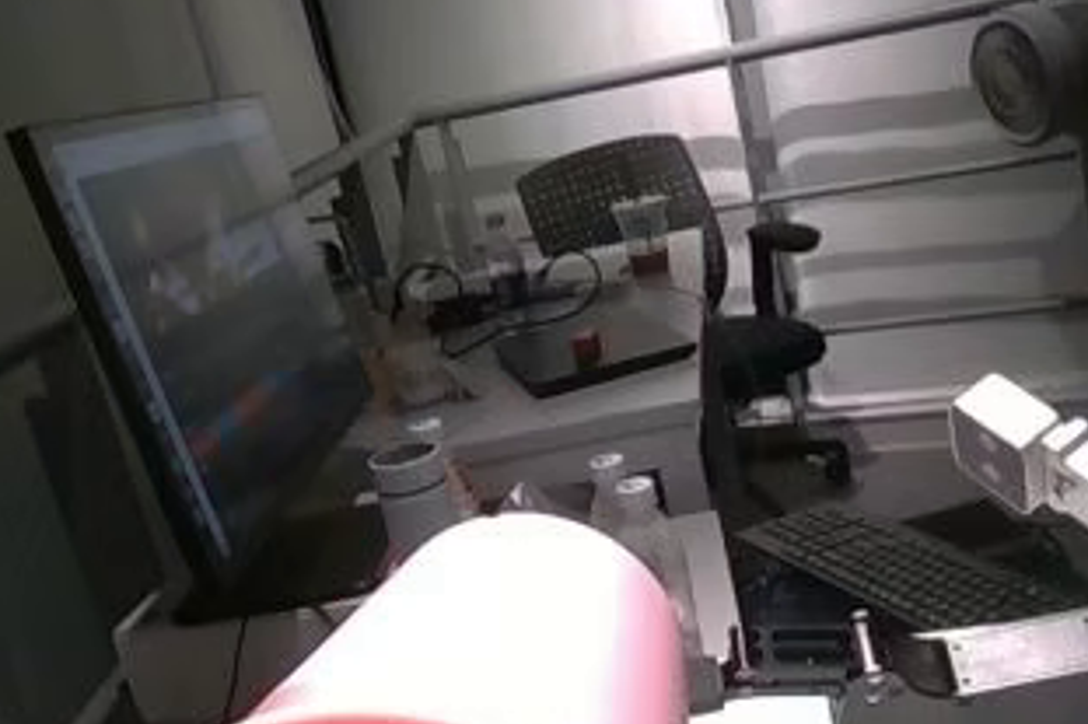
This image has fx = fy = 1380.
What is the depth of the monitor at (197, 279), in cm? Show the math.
True size ~ 34.9 cm
Opposite edges: (133, 114), (286, 509)
Apparent size = sqrt((286 - 133)**2 + (509 - 114)**2) = 424 px
Depth = focal length * true size / apparent size = 1380 * 34.9 / 424 = 113.6 cm
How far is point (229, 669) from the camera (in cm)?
122.4
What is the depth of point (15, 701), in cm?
138.8
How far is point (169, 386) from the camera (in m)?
1.021
